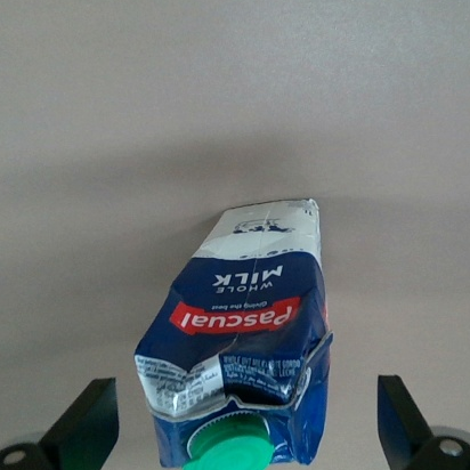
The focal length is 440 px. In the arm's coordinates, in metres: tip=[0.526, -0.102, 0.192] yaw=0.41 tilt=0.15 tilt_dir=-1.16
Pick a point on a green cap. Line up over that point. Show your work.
Green cap: at (232, 450)
Where the gripper would land: (247, 383)
Offset right in the image ~ -0.006 m
Offset up in the image ~ -0.025 m
Image right, in the arm's axes = (cos(yaw), sin(yaw)) = (cos(0.41), sin(0.41)) = (0.917, 0.399)
Image up, in the arm's axes = (-sin(yaw), cos(yaw)) = (-0.399, 0.917)
Move = offset right * image right + offset up * image up = -0.006 * (0.917, 0.399) + (-0.025) * (-0.399, 0.917) = (0.004, -0.025) m
Goal = tip + move = (0.526, -0.102) + (0.004, -0.025) = (0.530, -0.127) m
Length of the move = sqrt(0.004**2 + (-0.025)**2) = 0.025 m
Lined up already (within 0.02 m)? 0.025 >= 0.02, so no
